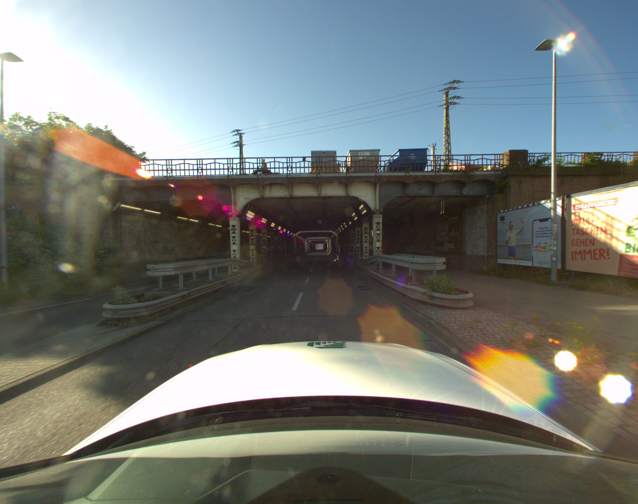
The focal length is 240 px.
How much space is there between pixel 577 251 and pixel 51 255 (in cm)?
2093

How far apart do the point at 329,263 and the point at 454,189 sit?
1694cm

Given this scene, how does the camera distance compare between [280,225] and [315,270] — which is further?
[280,225]

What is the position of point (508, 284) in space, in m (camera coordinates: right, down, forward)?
(7.14, 1.29, 9.21)

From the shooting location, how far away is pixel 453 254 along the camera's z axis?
53.9 feet

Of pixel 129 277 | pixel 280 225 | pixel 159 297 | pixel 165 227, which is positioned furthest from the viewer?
pixel 280 225

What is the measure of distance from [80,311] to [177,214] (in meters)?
12.2

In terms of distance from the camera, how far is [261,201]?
46.5 ft

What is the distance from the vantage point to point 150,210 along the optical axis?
1444 centimetres

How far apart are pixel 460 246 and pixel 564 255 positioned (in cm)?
671

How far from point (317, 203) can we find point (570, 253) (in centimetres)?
1185

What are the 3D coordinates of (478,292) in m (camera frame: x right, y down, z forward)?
(5.03, 1.34, 7.74)

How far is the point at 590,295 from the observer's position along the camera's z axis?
6.63 m

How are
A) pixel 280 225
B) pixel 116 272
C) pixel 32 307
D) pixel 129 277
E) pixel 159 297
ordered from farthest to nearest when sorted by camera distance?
pixel 280 225
pixel 129 277
pixel 116 272
pixel 32 307
pixel 159 297

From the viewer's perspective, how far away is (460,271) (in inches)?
576

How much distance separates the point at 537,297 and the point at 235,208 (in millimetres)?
13005

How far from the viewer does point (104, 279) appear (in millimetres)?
11535

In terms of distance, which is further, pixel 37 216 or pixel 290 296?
pixel 37 216

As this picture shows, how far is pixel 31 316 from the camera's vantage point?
6712mm

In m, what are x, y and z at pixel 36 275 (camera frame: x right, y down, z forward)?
(-11.52, 0.99, 9.58)

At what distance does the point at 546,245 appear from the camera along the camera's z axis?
9.51 metres

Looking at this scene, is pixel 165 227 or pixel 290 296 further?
pixel 165 227

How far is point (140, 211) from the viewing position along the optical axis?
13772 millimetres
